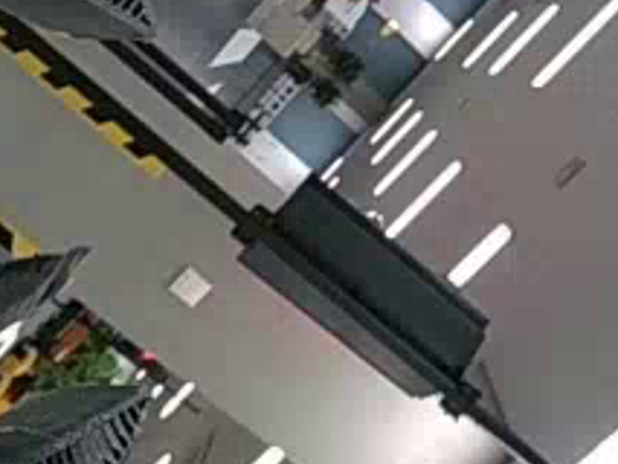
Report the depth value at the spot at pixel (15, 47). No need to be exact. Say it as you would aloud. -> two hundred twenty-two centimetres
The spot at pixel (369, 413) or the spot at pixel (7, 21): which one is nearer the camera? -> the spot at pixel (7, 21)
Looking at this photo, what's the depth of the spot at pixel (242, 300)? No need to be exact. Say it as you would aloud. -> two hundred forty-eight centimetres
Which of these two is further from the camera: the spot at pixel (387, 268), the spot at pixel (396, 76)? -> the spot at pixel (396, 76)
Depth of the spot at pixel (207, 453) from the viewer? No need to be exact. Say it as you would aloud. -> five hundred ninety-eight centimetres
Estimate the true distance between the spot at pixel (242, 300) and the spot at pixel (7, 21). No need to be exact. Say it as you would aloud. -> one hundred twenty-nine centimetres
